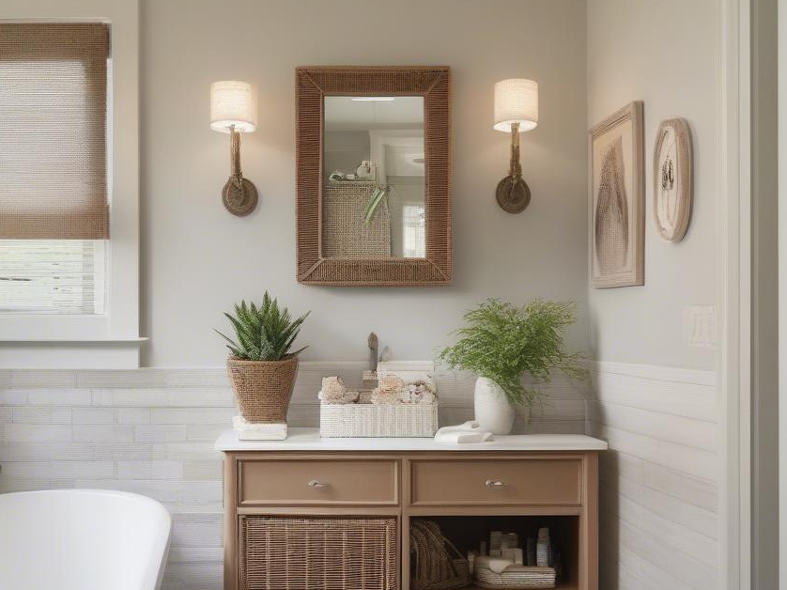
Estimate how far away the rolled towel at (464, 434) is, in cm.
261.9
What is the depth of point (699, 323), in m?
2.08
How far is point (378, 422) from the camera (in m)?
2.71
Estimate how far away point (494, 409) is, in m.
2.81
